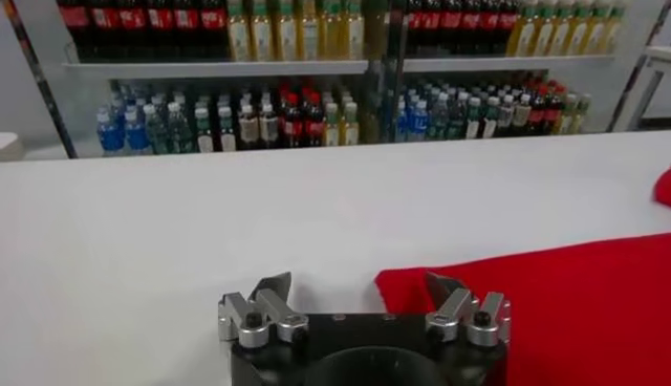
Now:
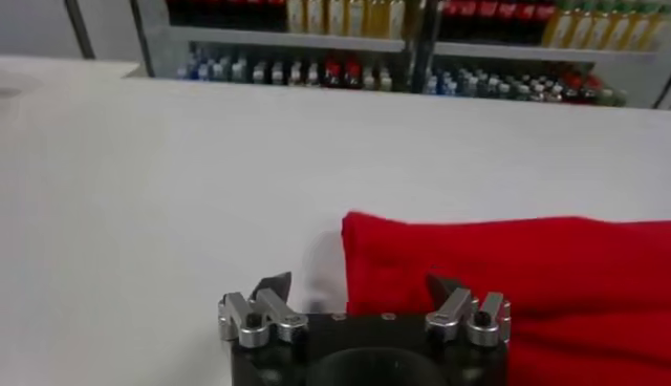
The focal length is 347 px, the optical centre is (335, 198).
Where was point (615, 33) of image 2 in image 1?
[575, 37]
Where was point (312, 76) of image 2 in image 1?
[266, 108]
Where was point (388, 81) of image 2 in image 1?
[352, 106]
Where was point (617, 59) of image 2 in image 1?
[580, 63]
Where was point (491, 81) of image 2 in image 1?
[460, 95]
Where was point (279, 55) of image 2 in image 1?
[222, 86]
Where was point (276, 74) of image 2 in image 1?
[223, 111]
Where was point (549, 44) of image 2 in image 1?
[515, 53]
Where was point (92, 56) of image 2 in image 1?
out of view
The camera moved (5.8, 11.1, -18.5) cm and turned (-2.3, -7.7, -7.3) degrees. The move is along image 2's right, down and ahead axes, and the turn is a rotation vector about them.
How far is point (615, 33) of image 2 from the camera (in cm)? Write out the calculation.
Same point in image 1: (575, 37)
Lens distortion: small
Without the rotation = (575, 37) rotated by (2.3, 7.7, 7.3) degrees = (681, 39)
Parallax in x = 681 − 615 = 66 px
Pixels from centre = 681 − 335 = 346 px
Depth = (focal length × move right − pixels from centre × move ahead) ÷ parallax = (347 × 5.8 − 346 × (-18.5)) ÷ 66 = (2012.6 − (-6401)) ÷ 66 = 8413.6 ÷ 66 = 127.5 cm
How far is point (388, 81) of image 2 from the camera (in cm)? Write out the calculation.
Same point in image 1: (352, 106)
Lens distortion: small
Without the rotation = (352, 106) rotated by (2.3, 7.7, 7.3) degrees = (413, 95)
Parallax in x = 413 − 388 = 25 px
Pixels from centre = 413 − 335 = 78 px
Depth = (focal length × move right − pixels from centre × move ahead) ÷ parallax = (347 × 5.8 − 78 × (-18.5)) ÷ 25 = (2012.6 − (-1443)) ÷ 25 = 3455.6 ÷ 25 = 138.2 cm
